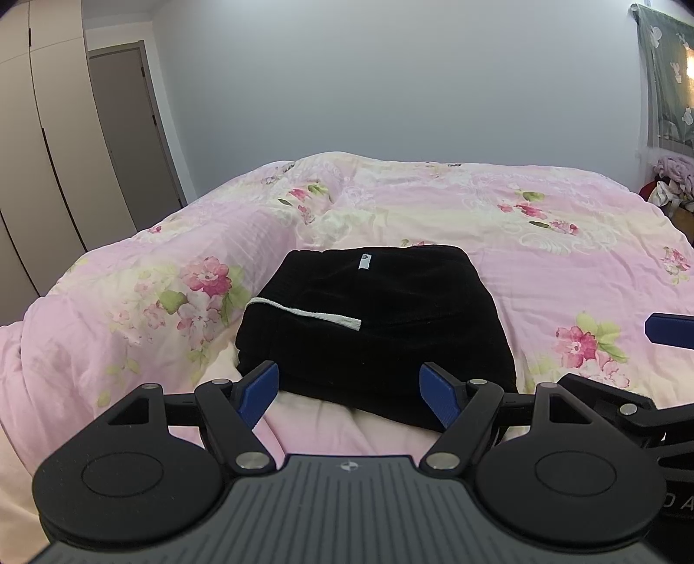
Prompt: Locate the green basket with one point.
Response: not in the image

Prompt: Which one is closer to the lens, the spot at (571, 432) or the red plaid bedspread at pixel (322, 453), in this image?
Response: no red plaid bedspread visible

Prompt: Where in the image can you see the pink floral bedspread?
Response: (542, 260)

